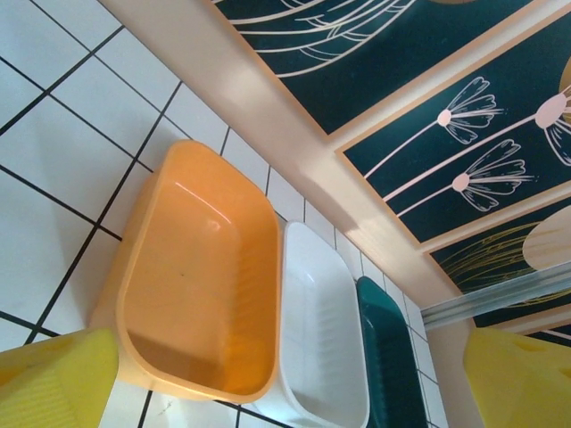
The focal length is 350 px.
[INFO] TCP lateral offset to the orange tray seen at [196, 267] (centimetres; use signs: + is right): -9.7
[INFO] the orange tray seen at [196, 267] observed depth (centimetres): 38.0
